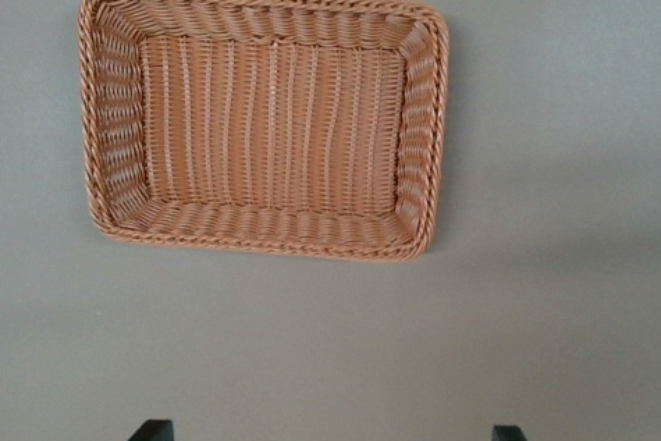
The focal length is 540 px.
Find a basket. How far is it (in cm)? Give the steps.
Pixel: (259, 120)
Endpoints: (82, 107), (441, 134)
Size in the image = sqrt((441 - 82)^2 + (134 - 107)^2) = 360 px
Actual size: about 34.7 cm
Depth = focal length * actual size / size in the image = 540 * 34.7 / 360 = 52.0 cm
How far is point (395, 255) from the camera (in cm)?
54.3
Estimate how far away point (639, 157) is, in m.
0.576
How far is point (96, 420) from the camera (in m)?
0.647
